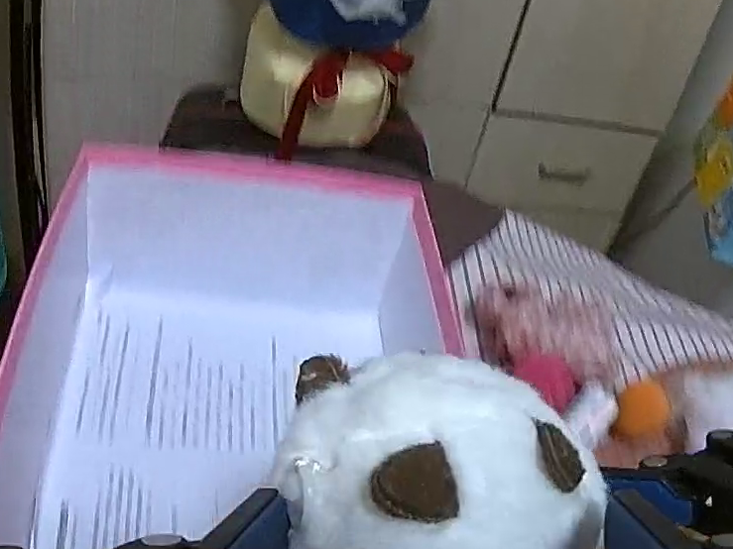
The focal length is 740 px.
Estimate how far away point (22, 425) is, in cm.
29.1
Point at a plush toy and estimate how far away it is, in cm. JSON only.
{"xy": [431, 480], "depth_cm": 14.0}
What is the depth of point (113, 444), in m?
0.372
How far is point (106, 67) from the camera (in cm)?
93.4
